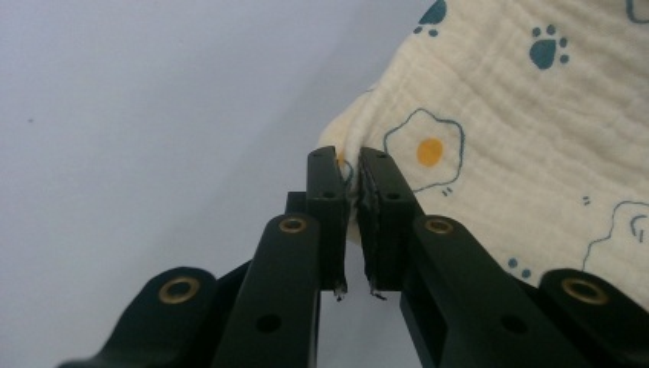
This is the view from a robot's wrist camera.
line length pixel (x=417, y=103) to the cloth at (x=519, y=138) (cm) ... 6.2
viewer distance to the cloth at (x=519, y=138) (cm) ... 17.5
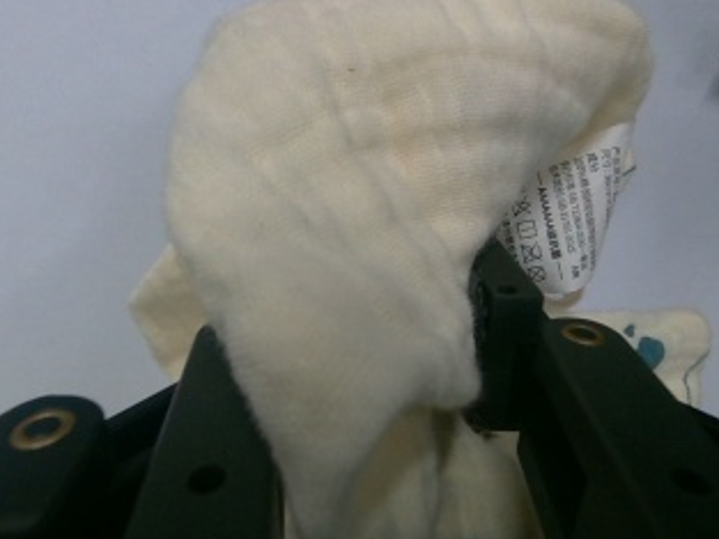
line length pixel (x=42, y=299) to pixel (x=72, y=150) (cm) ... 6.3
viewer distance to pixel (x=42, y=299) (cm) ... 17.7
